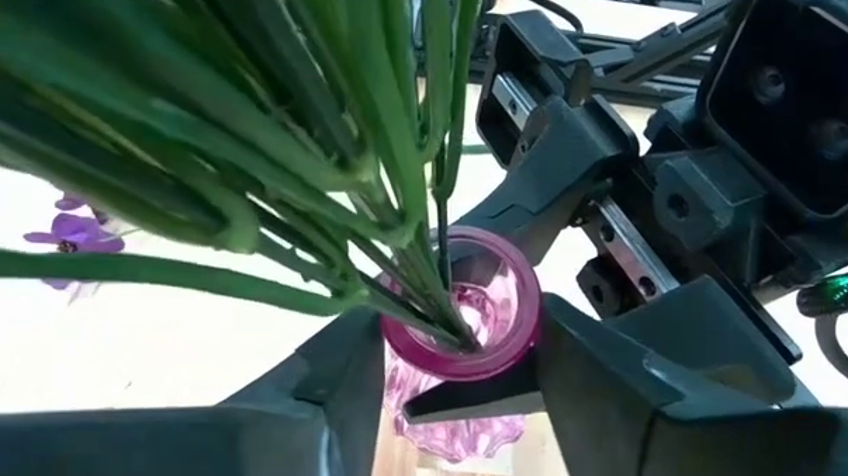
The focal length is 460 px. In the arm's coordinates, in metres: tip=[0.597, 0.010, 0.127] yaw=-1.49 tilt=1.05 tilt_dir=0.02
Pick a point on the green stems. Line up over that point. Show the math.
Green stems: at (414, 193)
Where the gripper would land: (412, 458)
Error right in the picture ~ -0.015 m
Error up in the picture ~ -0.002 m
Picture right, in the arm's axes = (cos(yaw), sin(yaw)) = (cos(-1.49), sin(-1.49)) = (0.081, -0.997)
Picture up, in the arm's axes = (-sin(yaw), cos(yaw)) = (0.997, 0.081)
Move = error right * picture right + error up * picture up = -0.015 * (0.081, -0.997) + (-0.002) * (0.997, 0.081) = (-0.003, 0.015) m
Goal = tip + move = (0.597, 0.010) + (-0.003, 0.015) = (0.594, 0.025) m
Distance to move = sqrt((-0.003)**2 + 0.015**2) = 0.015 m
Lined up before moving (within 0.02 m)? 0.015 < 0.02, so yes
